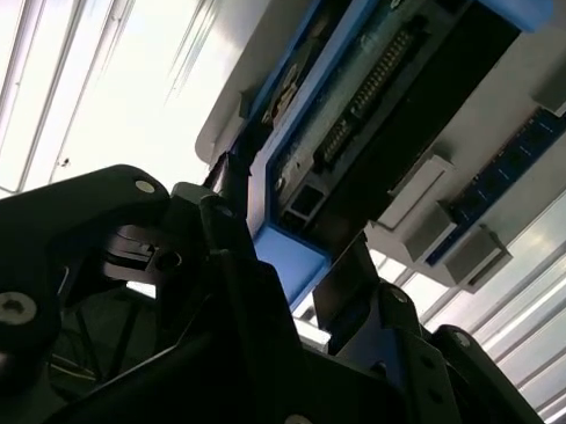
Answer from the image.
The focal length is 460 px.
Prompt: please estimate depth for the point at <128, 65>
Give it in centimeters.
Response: 25.3 centimeters

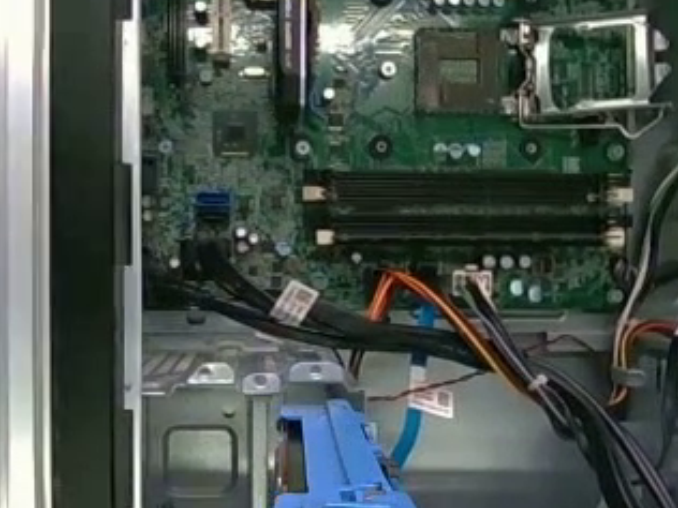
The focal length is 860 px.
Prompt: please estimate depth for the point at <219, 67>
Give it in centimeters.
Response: 41.5 centimeters

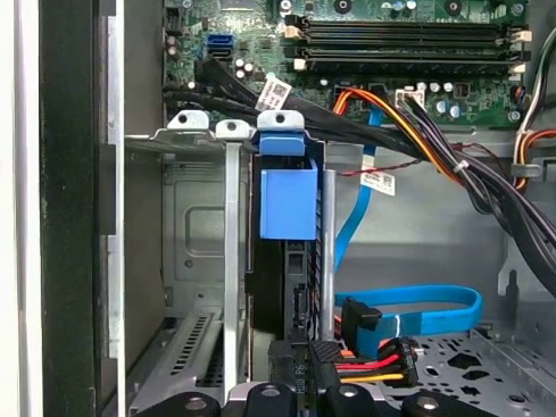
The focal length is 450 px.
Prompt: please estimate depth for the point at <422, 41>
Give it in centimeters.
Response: 29.5 centimeters

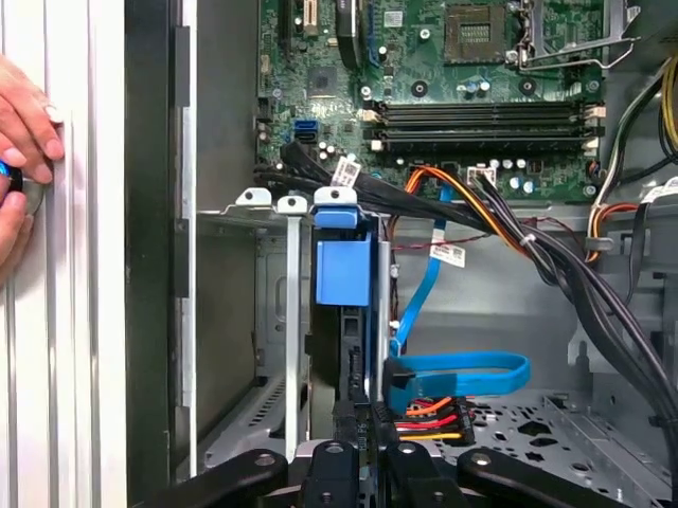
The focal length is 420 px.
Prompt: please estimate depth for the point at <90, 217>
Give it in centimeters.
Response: 35.7 centimeters

